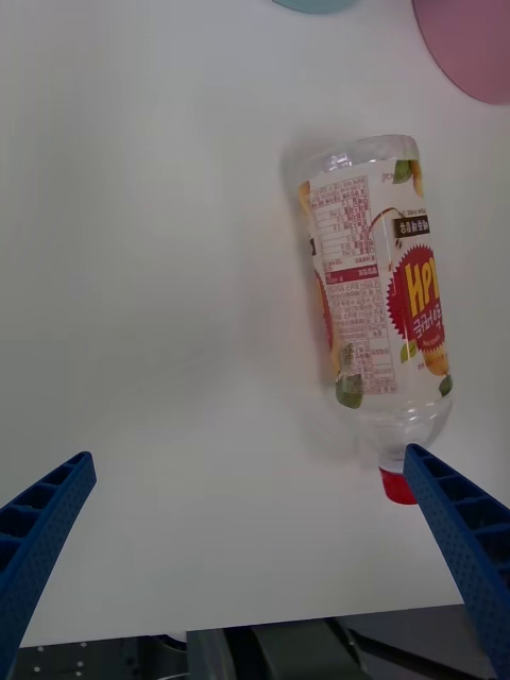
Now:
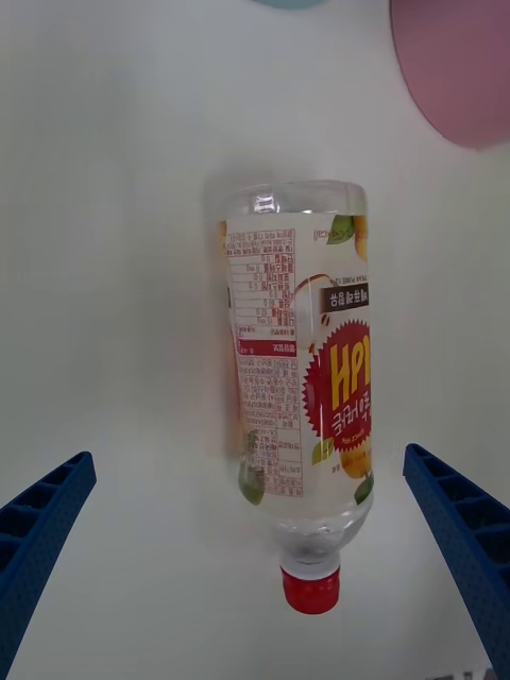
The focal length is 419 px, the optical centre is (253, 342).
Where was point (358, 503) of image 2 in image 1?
[443, 395]
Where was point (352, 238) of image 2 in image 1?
[411, 178]
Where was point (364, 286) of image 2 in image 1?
[425, 217]
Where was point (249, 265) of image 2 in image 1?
[331, 211]
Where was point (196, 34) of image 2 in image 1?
[261, 46]
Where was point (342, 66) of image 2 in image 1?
[377, 51]
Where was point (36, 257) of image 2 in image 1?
[166, 230]
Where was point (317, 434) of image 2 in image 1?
[402, 336]
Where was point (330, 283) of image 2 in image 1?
[399, 214]
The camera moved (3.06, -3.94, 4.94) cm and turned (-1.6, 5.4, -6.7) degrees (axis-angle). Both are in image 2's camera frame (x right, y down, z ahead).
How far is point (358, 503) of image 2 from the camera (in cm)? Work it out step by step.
Match in image 1: (443, 395)
Lens distortion: small
Corrected for the turn = (443, 395) rotated by (1.6, -5.4, 6.7) degrees = (390, 400)
Parallax in y = 400 - 503 = -103 px
Pixels from centre = 400 - 342 = 58 px
Depth = (focal length × move down - pixels from centre × move ahead) / parallax = (419 × (-3.94) - 58 × 4.94) / (-103) = (-1650.86 - 286.52) / (-103) = -1937.38 / (-103) = 18.8 cm
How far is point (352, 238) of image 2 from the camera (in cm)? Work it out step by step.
Match in image 1: (411, 178)
Lens distortion: small
Corrected for the turn = (411, 178) rotated by (1.6, -5.4, 6.7) degrees = (387, 187)
Parallax in y = 187 - 238 = -51 px
Pixels from centre = 187 - 342 = -155 px
Depth = (focal length × move down - pixels from centre × move ahead) / parallax = (419 × (-3.94) - (-155) × 4.94) / (-51) = (-1650.86 - (-765.7)) / (-51) = -885.16 / (-51) = 17.4 cm
